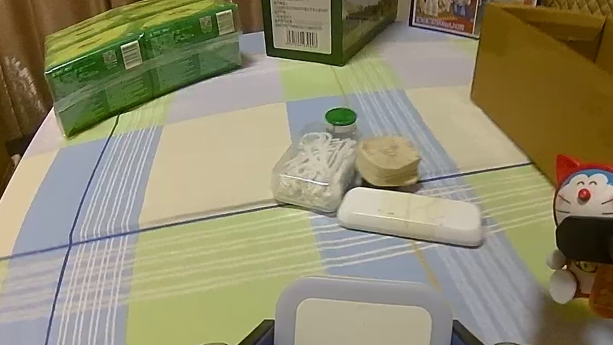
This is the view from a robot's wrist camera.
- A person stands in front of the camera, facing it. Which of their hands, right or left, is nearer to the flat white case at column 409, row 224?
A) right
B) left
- B
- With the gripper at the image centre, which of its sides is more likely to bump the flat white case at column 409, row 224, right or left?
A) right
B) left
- A
